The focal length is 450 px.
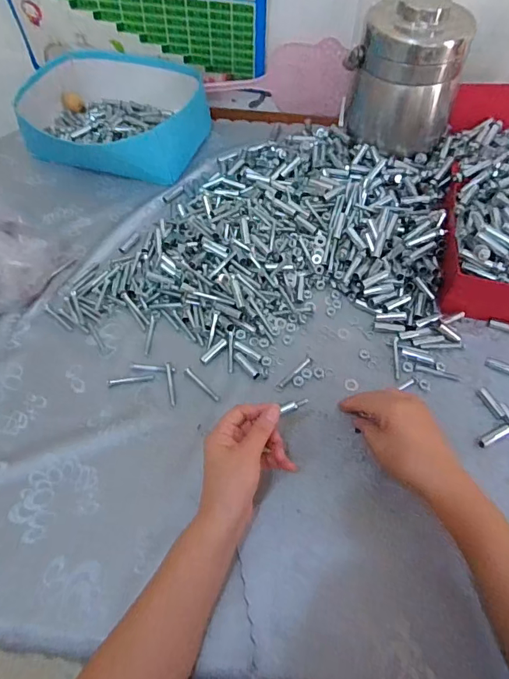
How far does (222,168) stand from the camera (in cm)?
76.8

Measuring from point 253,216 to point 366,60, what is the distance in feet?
0.909

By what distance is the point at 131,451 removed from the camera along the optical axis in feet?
1.628

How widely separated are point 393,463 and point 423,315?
0.231 metres

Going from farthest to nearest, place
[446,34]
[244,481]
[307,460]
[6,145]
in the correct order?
[6,145] → [446,34] → [307,460] → [244,481]

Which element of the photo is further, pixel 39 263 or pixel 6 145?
pixel 6 145

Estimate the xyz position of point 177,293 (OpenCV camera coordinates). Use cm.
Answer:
(-10.3, -6.1, 60.2)

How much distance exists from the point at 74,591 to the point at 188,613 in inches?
4.99

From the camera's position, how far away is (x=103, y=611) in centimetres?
40.8

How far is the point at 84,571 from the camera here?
1.410 feet

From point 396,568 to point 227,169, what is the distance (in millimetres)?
632

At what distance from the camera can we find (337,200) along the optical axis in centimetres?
64.5

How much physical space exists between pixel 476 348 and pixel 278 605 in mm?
378

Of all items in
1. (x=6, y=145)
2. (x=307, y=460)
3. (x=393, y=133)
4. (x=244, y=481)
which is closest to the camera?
(x=244, y=481)

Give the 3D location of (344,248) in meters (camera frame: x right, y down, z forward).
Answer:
(0.125, -0.127, 0.624)

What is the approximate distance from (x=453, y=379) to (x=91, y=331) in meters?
0.462

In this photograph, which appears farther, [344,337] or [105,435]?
[344,337]

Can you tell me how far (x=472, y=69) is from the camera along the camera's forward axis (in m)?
0.782

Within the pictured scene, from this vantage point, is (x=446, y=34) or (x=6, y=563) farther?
(x=446, y=34)

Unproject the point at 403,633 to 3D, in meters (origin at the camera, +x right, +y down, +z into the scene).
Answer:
(0.133, 0.262, 0.399)

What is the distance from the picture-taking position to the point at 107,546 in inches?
17.40

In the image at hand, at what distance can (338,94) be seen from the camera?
83.6 cm

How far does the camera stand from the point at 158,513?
0.462m
